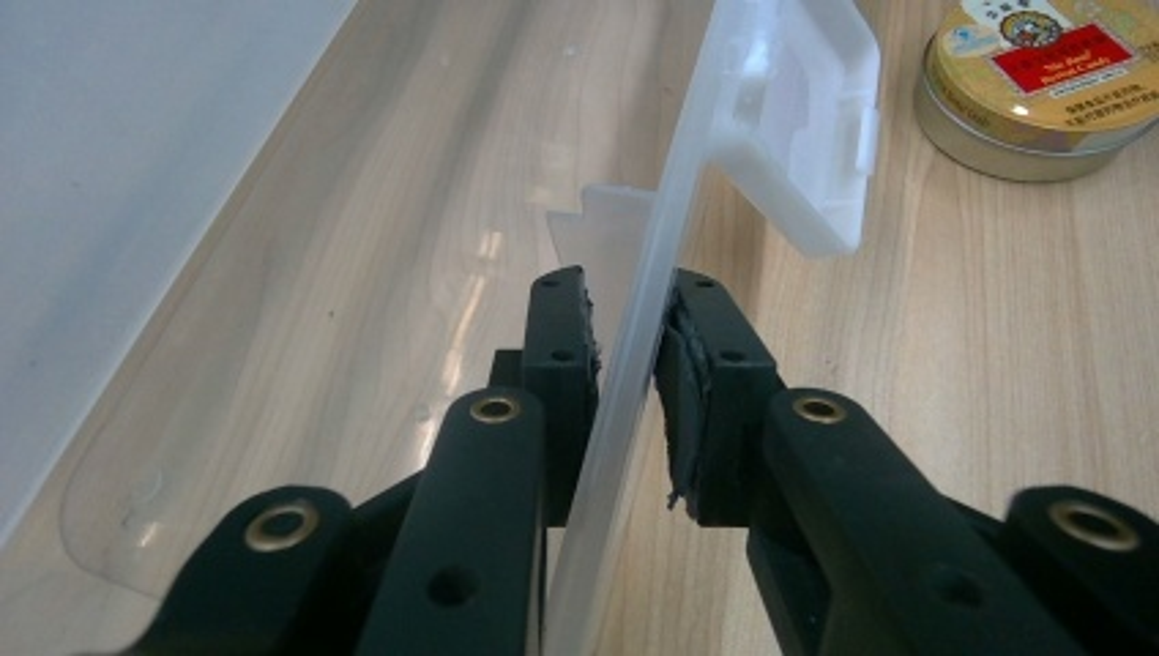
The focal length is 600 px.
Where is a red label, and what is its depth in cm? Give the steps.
Pixel: (1083, 50)
Opposite edges: (1007, 75), (1114, 40)
Span in pixels = √((1114 - 1007)² + (75 - 40)²) = 113 px
True span ≈ 3.6 cm
Depth = focal length × true span / span in pixels = 600 × 3.6 / 113 = 19.1 cm
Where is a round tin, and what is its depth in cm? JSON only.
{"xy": [1037, 97], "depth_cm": 18.2}
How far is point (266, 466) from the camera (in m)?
0.18
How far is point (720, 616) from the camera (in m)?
0.15
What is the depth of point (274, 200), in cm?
23.0
